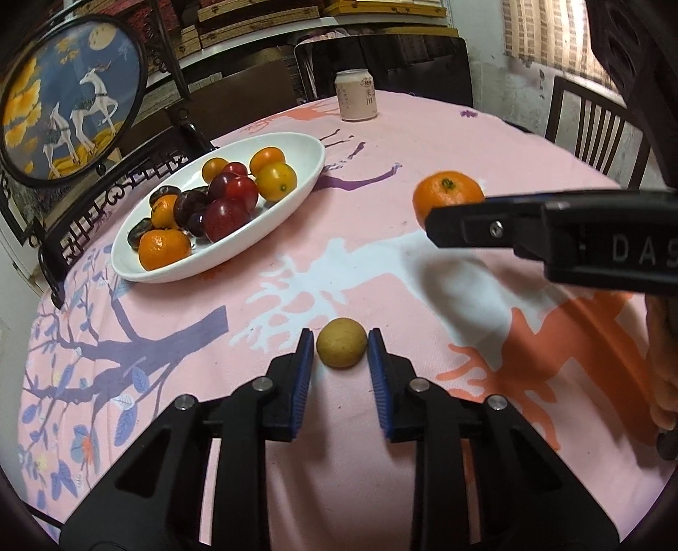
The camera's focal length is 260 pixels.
Operator: Find how much deeper the pink tablecloth at x=381, y=140 is than the mandarin at x=446, y=190 in this image.
a: 14.6in b: 7.7in
Robot: b
Operator: What's the camera's distance to the small round tan fruit at x=341, y=343?
a: 7.9in b: 2.9in c: 13.0in d: 4.7in
Robot: d
Operator: Is the separation between the drink can at x=356, y=96 and the camera under 20in?
a: No b: Yes
Robot: b
Operator: Which would the camera see as farther away: the surface at x=367, y=408 or the white oval plate at x=305, y=156?
a: the white oval plate at x=305, y=156 b: the surface at x=367, y=408
Robot: a
